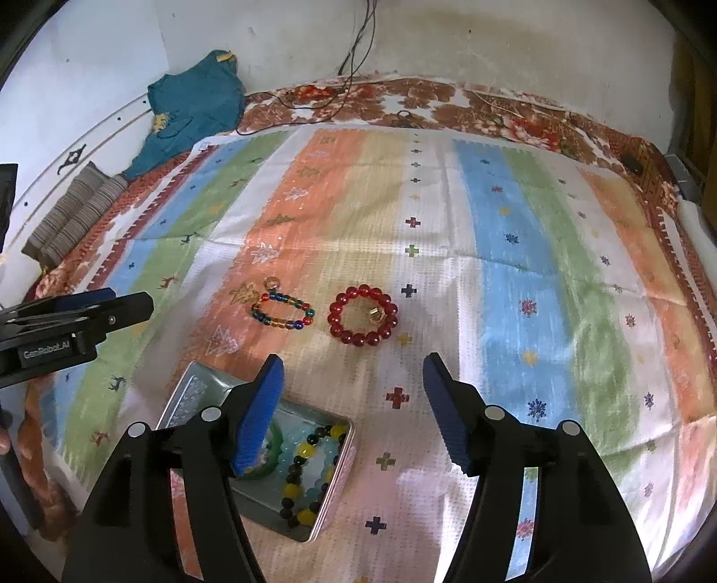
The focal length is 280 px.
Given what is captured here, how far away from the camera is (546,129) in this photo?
537 mm

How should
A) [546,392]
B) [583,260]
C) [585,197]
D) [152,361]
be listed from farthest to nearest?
1. [585,197]
2. [583,260]
3. [152,361]
4. [546,392]

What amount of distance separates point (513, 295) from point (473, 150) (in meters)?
0.39

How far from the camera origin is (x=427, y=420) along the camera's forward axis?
8.16 inches

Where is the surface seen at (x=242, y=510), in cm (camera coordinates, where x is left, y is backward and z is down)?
(9.8, -16.5, 18.4)

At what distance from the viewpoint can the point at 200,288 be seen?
0.32 meters

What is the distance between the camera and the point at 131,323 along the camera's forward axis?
0.404 feet

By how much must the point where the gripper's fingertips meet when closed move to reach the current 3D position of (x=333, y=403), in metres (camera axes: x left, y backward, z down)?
(0.023, -0.102, 0.061)

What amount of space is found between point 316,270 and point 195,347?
167mm

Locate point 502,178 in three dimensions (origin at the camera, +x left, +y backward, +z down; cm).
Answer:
(-26.6, -42.5, -21.1)

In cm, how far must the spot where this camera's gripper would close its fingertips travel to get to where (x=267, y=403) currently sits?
5.0

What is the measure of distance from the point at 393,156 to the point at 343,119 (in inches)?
10.41

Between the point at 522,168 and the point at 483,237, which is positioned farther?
the point at 522,168

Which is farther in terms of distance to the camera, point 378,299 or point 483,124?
point 483,124

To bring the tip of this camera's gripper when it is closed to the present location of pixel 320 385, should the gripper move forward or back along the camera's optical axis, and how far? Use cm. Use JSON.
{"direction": "forward", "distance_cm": 11.1}

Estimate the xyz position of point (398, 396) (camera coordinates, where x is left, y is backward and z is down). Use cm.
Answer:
(-3.5, -22.6, 8.9)

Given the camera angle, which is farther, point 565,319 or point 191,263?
point 191,263

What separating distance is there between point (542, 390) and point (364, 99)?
0.82 metres

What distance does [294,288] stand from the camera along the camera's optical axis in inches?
12.20

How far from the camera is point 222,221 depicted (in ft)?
1.28

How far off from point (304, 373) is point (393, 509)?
147mm

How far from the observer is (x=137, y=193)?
53.6cm

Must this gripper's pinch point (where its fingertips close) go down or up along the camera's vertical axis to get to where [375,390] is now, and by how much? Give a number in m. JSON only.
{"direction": "down", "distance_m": 0.049}

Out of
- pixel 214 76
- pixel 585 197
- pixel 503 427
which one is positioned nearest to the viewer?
pixel 503 427

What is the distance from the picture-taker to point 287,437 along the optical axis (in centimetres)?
20.6

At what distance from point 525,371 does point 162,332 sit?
0.41m

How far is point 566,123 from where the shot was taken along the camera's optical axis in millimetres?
537
